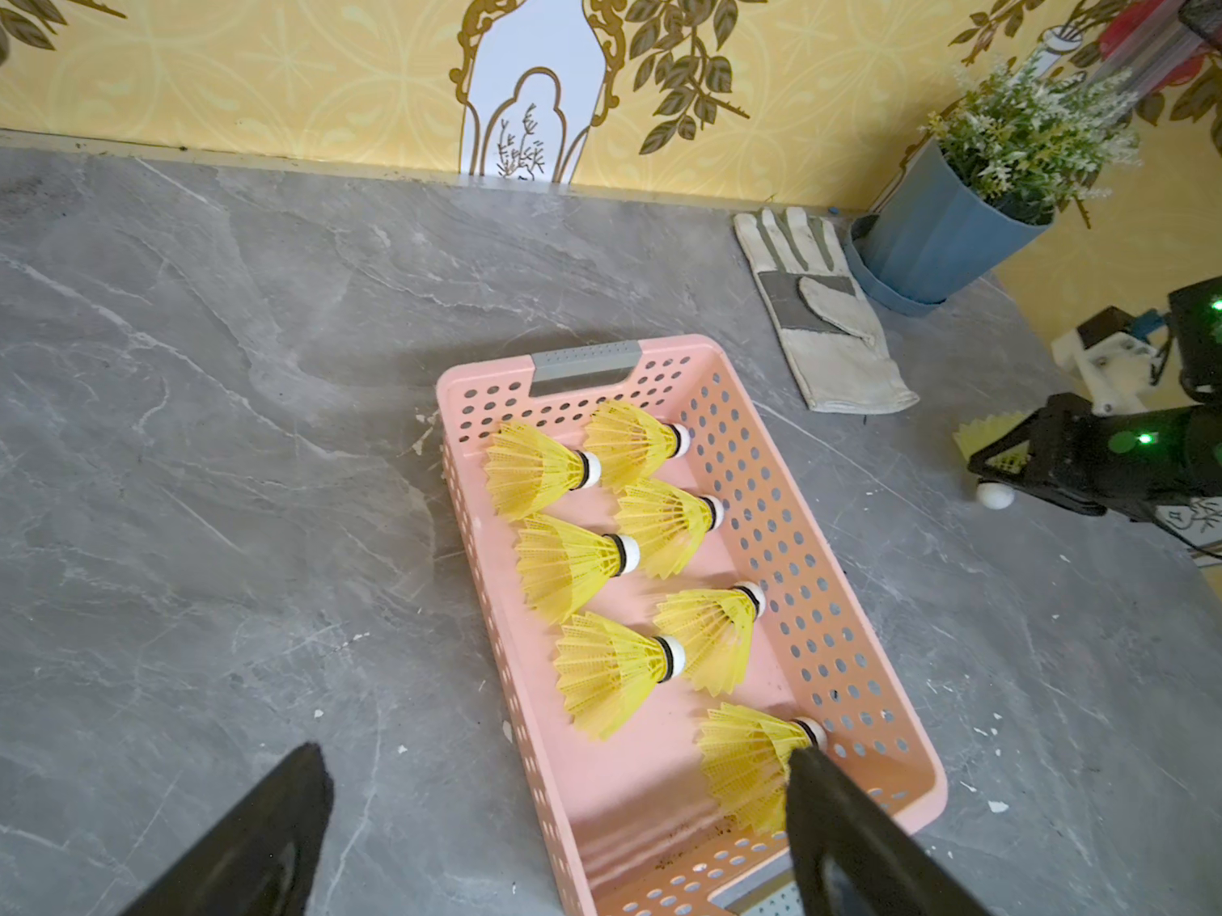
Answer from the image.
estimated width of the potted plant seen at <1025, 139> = 14 cm.
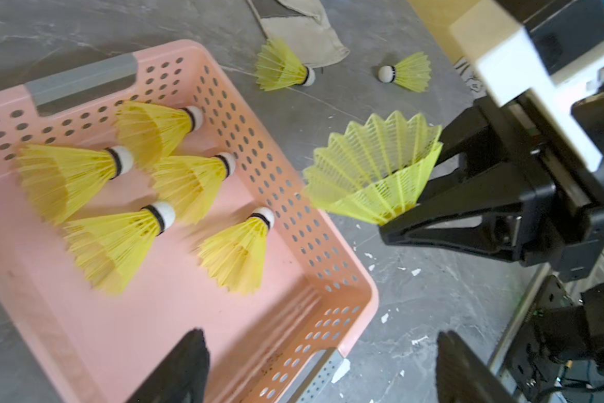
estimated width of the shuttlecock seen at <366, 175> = 6 cm.
